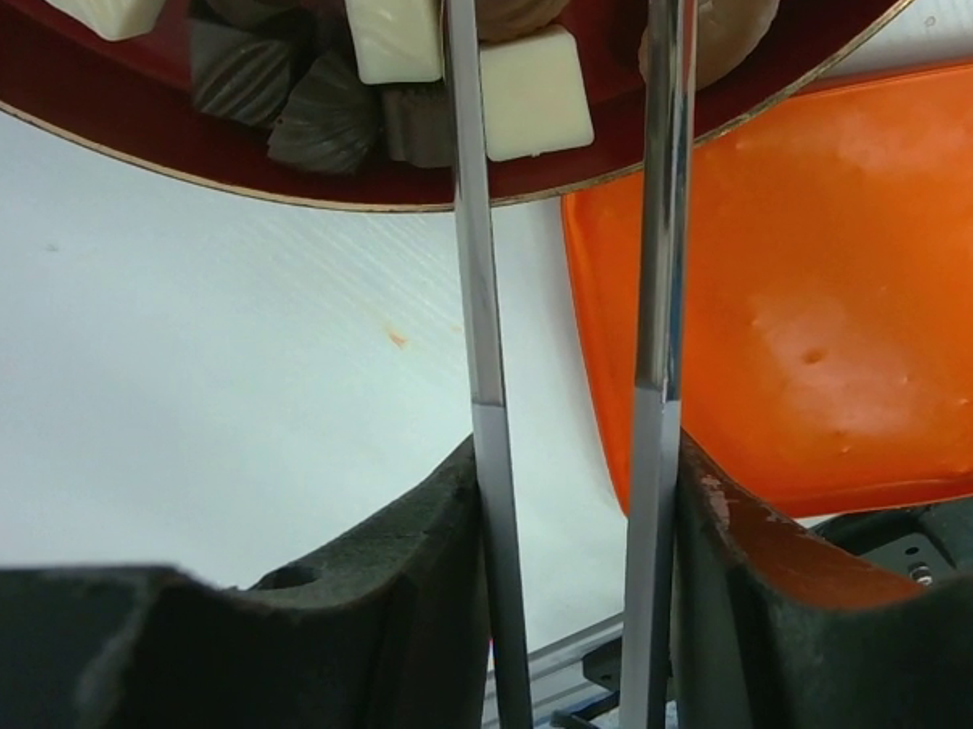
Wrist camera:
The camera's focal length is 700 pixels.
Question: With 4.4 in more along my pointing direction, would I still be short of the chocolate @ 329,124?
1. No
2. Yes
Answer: 1

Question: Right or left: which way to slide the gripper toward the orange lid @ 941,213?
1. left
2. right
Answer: 2

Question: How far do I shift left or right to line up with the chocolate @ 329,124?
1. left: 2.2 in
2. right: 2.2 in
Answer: 1

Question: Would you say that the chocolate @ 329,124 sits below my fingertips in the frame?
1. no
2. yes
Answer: 1

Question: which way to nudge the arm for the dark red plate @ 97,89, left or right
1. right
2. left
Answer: 2

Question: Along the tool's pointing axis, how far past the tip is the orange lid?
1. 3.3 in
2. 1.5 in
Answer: 1

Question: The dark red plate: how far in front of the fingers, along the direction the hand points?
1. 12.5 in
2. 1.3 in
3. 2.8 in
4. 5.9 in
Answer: 3

